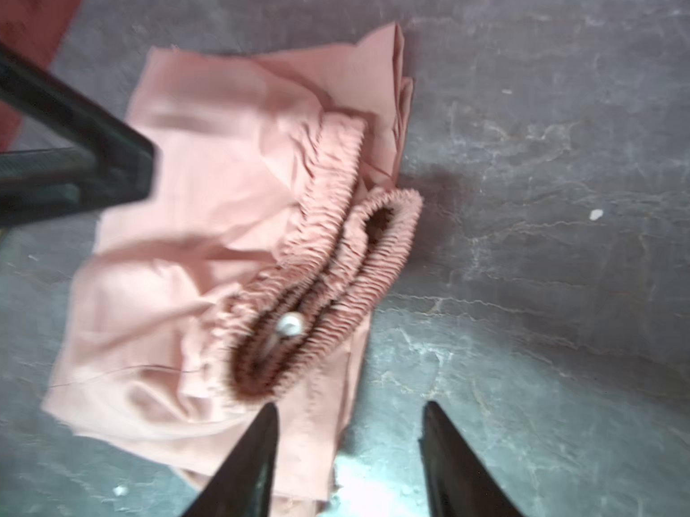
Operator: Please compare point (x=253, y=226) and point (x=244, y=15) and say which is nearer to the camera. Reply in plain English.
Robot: Between point (x=253, y=226) and point (x=244, y=15), the one that comes first in depth is point (x=253, y=226).
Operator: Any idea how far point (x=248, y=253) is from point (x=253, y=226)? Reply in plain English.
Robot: A straight line from point (x=248, y=253) to point (x=253, y=226) would be 1.8cm long.
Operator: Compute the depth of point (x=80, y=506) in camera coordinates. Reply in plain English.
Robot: Point (x=80, y=506) lies at roughly 26.3cm from the camera.
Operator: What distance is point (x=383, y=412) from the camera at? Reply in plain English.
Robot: The estimated depth of point (x=383, y=412) from the camera is 20.0cm.
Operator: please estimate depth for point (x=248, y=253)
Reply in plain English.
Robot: The distance between the camera and point (x=248, y=253) comes out to 20.5cm.
